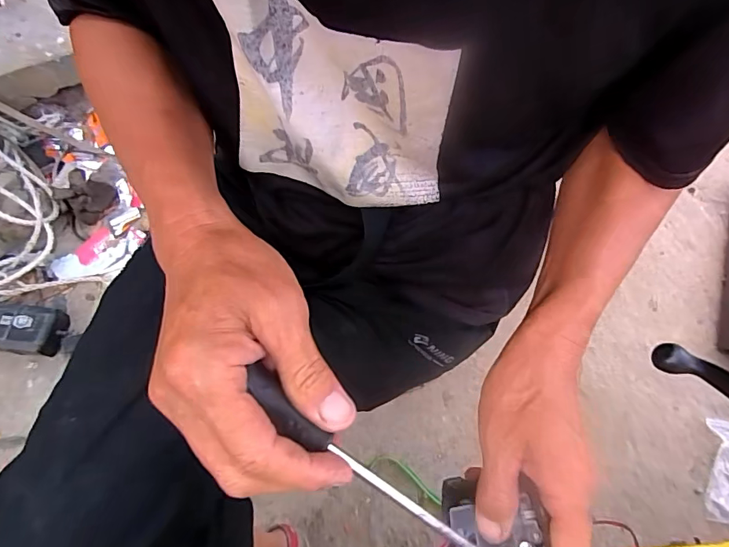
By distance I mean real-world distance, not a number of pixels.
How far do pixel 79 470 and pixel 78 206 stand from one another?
0.889 m

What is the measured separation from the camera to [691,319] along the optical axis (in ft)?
3.380

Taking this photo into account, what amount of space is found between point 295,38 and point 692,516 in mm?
1087

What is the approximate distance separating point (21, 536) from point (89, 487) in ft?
0.159

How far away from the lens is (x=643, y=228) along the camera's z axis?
319mm

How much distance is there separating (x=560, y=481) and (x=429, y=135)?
213mm

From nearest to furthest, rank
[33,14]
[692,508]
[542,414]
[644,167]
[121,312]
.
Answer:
[542,414] → [644,167] → [121,312] → [692,508] → [33,14]

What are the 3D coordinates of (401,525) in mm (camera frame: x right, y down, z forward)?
(67, 462, 843)

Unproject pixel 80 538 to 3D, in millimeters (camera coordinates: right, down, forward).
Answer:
(-175, 162, 277)

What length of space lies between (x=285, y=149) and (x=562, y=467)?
0.281 meters

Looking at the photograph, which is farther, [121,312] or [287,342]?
[121,312]

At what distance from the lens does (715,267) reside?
42.04 inches

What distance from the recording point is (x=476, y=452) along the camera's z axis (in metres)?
0.890

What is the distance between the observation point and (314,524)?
2.726ft

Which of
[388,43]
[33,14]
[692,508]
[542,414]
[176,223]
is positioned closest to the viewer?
[388,43]

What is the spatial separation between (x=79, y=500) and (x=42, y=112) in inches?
41.39

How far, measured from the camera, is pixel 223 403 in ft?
0.615

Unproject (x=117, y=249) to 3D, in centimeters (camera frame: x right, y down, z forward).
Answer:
(-57.5, -5.9, 101.8)

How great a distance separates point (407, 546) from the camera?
832mm

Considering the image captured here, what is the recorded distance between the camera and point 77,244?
1.004 m

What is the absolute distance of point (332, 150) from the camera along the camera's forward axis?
0.302 m
